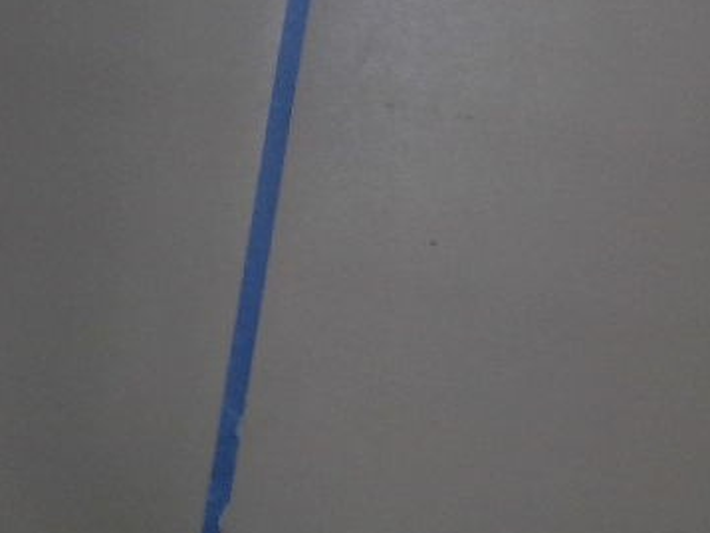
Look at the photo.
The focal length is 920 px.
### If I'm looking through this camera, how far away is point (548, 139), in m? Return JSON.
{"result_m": 0.421}

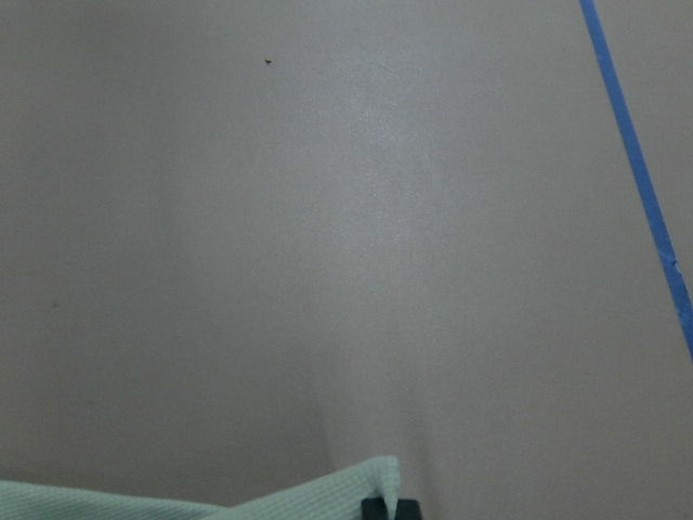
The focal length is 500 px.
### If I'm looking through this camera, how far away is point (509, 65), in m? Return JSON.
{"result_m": 0.316}

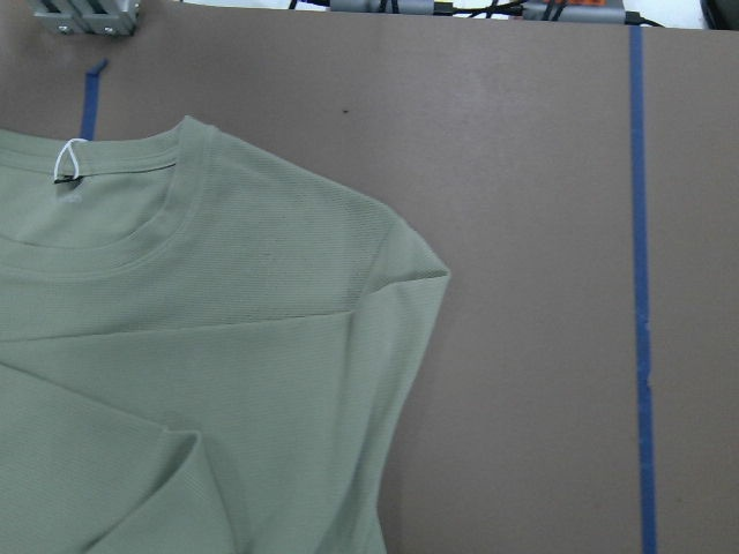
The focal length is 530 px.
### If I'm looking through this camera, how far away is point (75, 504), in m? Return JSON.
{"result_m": 0.343}

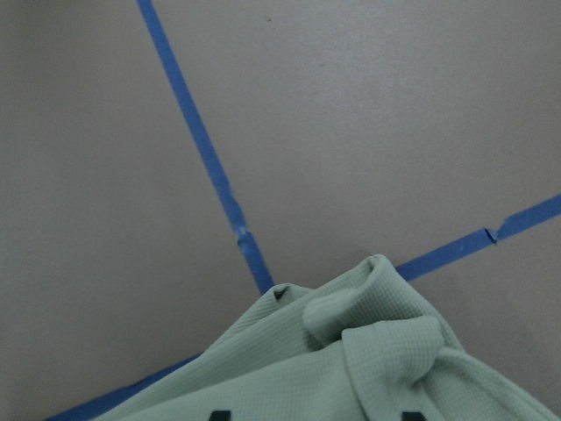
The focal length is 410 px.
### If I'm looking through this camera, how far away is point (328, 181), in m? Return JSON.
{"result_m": 0.240}

